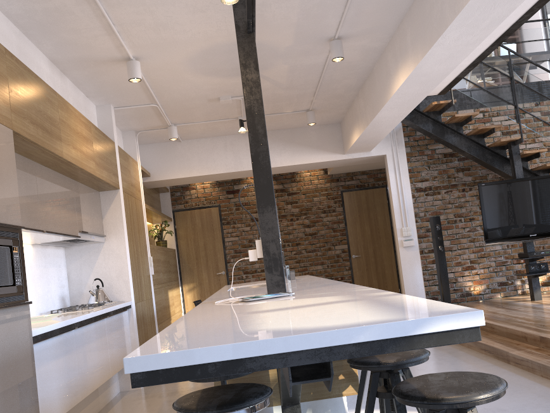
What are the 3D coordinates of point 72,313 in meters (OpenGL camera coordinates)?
(-1.64, -0.87, -4.57)

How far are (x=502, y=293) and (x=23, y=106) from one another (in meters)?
6.54

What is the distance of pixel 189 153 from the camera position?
7.70 metres

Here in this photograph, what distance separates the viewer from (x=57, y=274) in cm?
534

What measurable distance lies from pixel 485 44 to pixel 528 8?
73cm

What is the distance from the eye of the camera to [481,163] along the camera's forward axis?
7.39 meters

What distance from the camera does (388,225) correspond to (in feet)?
31.0

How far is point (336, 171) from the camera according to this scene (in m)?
9.25

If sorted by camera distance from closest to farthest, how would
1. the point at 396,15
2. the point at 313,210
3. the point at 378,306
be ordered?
the point at 378,306 → the point at 396,15 → the point at 313,210

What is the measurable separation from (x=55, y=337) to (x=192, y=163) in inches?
172

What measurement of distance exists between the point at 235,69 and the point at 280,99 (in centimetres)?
122

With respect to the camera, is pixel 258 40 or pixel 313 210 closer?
pixel 258 40

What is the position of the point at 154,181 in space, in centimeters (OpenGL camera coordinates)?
(-163, 34, -765)

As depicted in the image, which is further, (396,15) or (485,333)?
(485,333)

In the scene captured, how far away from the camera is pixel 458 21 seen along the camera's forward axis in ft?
11.6

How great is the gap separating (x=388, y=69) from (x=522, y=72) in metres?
2.81

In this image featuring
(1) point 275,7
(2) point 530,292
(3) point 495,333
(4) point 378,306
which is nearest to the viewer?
(4) point 378,306

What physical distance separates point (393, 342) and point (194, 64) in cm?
412

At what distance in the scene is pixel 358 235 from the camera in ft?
30.9

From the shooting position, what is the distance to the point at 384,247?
9.41 metres

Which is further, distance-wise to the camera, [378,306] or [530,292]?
[530,292]

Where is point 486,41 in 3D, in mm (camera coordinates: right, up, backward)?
(1972, 1536, -5260)

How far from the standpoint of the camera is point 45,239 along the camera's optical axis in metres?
4.50
